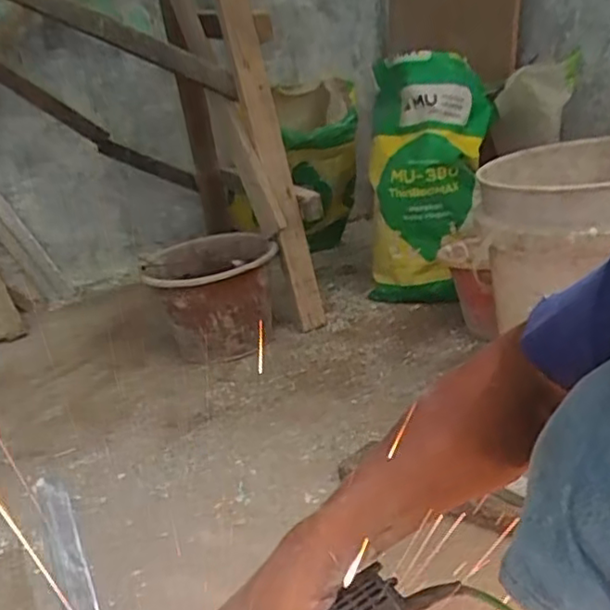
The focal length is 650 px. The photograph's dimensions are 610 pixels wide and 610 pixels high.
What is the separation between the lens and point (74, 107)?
140.2 centimetres

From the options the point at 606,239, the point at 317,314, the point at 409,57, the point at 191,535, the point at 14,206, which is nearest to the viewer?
the point at 606,239

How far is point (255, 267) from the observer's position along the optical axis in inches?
47.07

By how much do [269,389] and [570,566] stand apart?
33.88 inches

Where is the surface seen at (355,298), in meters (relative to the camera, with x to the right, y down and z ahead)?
(0.117, -0.014, 1.494)

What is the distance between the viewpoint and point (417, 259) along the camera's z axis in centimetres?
137.4

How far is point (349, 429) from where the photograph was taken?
39.28 inches

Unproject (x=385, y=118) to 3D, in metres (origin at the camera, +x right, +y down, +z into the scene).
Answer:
(0.165, -0.384, 1.326)

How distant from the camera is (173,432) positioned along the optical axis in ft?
3.541

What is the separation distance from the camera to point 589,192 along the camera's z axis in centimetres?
74.7

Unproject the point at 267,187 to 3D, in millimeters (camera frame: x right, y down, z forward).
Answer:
(-70, -219, 1203)

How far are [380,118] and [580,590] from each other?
45.60 inches

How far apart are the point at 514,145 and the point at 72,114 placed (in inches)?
37.15

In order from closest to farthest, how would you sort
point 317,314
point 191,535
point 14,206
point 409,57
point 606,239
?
point 606,239 < point 191,535 < point 409,57 < point 317,314 < point 14,206

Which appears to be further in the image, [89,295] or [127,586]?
[89,295]

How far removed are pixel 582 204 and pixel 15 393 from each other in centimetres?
106.4

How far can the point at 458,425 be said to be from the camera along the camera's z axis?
1.373 ft

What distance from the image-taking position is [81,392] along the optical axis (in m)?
1.244

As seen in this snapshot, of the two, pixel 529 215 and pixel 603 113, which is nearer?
pixel 529 215

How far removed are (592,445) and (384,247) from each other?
3.609 feet

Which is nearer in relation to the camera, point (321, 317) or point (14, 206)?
point (321, 317)

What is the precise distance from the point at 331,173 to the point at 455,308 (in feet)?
1.539

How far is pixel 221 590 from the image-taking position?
0.724m
